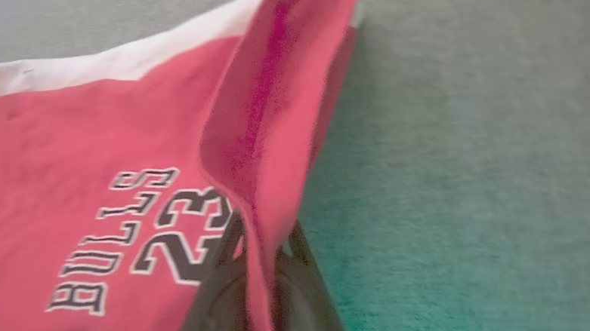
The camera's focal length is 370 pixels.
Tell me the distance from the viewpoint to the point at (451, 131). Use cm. ~13.3 centimeters.
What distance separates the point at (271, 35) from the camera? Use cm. ~11.2 centimeters.
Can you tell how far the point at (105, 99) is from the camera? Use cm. ~15.2 centimeters.
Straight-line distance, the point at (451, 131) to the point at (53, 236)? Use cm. ~14.6 centimeters.
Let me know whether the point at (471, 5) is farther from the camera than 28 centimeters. No.
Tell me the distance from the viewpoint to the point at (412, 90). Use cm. ~14.3 centimeters.
